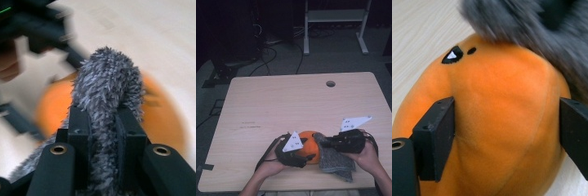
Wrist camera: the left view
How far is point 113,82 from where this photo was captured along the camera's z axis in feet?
0.297

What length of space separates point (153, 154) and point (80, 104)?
38 mm

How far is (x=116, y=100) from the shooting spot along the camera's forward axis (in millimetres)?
90

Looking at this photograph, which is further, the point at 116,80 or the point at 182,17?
the point at 182,17

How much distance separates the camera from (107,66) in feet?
0.310

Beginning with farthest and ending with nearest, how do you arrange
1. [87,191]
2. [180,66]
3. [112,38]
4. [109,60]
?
1. [112,38]
2. [180,66]
3. [109,60]
4. [87,191]

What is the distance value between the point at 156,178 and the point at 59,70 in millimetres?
282

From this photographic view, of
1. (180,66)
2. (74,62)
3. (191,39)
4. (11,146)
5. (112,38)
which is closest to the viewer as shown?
(74,62)

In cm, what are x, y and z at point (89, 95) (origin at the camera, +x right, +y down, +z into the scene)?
(-0.4, -0.1, 8.9)

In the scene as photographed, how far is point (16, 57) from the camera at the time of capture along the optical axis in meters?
0.194

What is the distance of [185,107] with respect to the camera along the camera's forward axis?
0.249 m

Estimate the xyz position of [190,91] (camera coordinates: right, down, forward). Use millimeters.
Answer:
(113, -7, 263)

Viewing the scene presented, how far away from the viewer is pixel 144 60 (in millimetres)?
311

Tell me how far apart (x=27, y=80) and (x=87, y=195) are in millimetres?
270

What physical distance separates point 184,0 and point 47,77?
30.6cm

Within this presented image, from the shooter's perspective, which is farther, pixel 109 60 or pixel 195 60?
pixel 195 60

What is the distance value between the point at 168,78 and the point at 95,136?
0.740 feet

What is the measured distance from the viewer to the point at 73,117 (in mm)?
81

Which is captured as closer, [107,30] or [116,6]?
[107,30]

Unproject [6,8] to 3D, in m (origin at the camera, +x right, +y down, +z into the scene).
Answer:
(-0.072, -0.070, 0.155)

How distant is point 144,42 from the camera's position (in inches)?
13.37

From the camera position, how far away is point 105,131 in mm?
83
